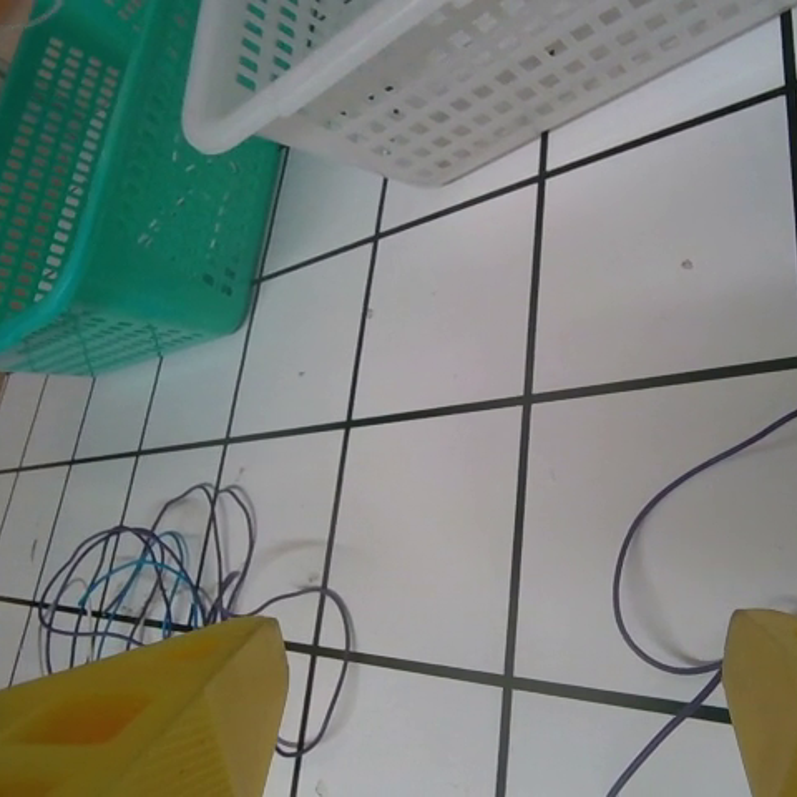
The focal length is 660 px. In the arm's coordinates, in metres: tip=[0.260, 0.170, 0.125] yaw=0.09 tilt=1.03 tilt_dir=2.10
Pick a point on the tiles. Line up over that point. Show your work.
Tiles: at (507, 714)
Spot straight below the gripper: (750, 667)
Gap right in the image ≈ -0.080 m
Gap up in the image ≈ -0.011 m
Image right, in the arm's axes = (cos(yaw), sin(yaw)) = (cos(0.09), sin(0.09)) = (0.996, 0.090)
Image up, in the arm's axes = (-sin(yaw), cos(yaw)) = (-0.090, 0.996)
Move = gap right × image right + gap up × image up = -0.080 × (0.996, 0.090) + (-0.011) × (-0.090, 0.996) = (-0.079, -0.018) m
Target = tip + move = (0.260, 0.170) + (-0.079, -0.018) = (0.181, 0.152) m
Length of the move = √((-0.079)² + (-0.018)²) = 0.081 m
Lined up before the move (within 0.02 m)? 0.081 ≥ 0.02, so no
